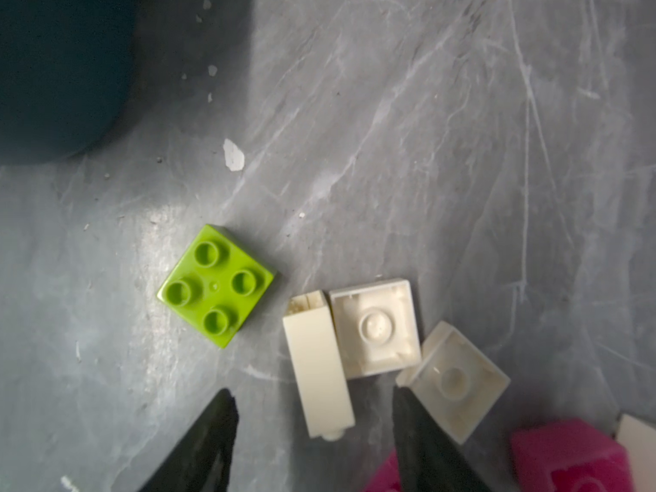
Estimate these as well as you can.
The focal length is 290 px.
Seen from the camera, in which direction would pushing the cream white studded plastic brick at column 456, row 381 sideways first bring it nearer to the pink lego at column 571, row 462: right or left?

Right

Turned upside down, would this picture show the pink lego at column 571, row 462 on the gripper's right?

No

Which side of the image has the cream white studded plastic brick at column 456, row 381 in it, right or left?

Right

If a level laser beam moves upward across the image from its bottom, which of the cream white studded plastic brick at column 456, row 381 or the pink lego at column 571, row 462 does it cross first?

The pink lego

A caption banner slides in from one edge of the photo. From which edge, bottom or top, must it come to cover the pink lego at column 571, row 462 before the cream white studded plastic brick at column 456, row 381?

Bottom

